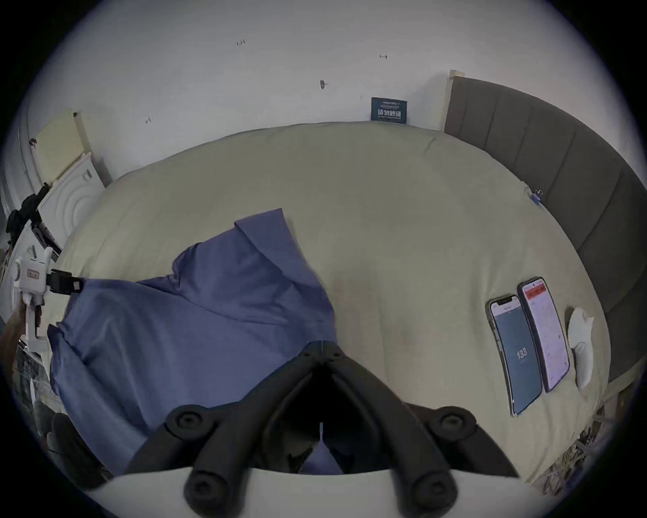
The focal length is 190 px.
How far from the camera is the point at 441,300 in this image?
177 mm

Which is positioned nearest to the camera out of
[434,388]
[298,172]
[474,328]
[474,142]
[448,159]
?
[434,388]

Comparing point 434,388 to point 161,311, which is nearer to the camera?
point 434,388

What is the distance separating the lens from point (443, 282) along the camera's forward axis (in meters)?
0.189

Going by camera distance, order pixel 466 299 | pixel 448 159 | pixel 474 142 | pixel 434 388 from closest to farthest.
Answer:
pixel 434 388, pixel 466 299, pixel 448 159, pixel 474 142

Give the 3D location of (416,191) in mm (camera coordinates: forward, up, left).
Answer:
(297, 119, -162)

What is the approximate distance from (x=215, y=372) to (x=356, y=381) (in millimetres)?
148

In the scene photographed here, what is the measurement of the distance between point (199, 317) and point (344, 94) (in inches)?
37.57

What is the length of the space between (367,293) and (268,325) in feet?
0.334

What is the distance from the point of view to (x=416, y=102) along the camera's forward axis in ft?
2.100

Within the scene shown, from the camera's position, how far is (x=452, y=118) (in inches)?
22.17

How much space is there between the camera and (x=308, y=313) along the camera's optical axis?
0.166 metres

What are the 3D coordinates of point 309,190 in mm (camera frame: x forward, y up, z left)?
(308, 116, 24)

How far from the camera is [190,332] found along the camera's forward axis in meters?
0.160

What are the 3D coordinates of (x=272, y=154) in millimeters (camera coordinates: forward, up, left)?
(441, 273, 135)

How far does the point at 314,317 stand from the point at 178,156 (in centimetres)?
101.7

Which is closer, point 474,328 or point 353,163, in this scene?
point 474,328

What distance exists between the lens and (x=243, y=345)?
156mm

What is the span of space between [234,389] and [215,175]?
451 mm

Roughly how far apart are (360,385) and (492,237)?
1.001ft

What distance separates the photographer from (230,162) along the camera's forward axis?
17.27 inches

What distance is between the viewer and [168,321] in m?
0.163

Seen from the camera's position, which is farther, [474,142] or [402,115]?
[402,115]
